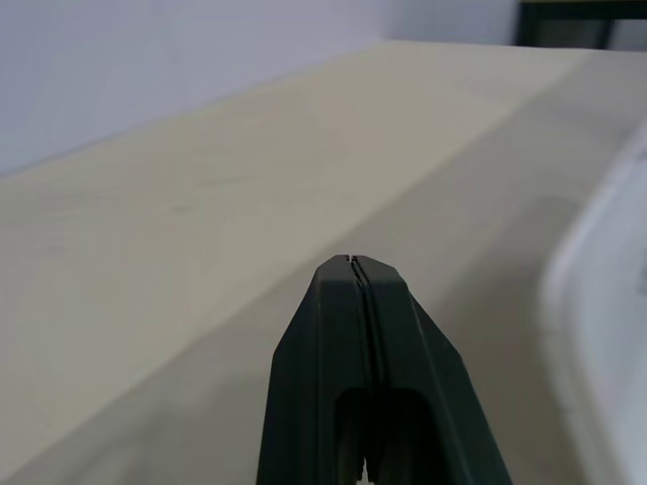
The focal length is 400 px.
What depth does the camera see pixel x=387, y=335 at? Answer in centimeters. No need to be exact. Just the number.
6

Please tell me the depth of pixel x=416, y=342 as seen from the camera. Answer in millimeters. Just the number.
65

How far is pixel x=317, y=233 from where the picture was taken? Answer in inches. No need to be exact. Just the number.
10

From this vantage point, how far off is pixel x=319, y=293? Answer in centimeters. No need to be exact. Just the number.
7

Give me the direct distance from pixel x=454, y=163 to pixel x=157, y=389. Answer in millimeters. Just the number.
272

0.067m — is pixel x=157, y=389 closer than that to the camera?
No

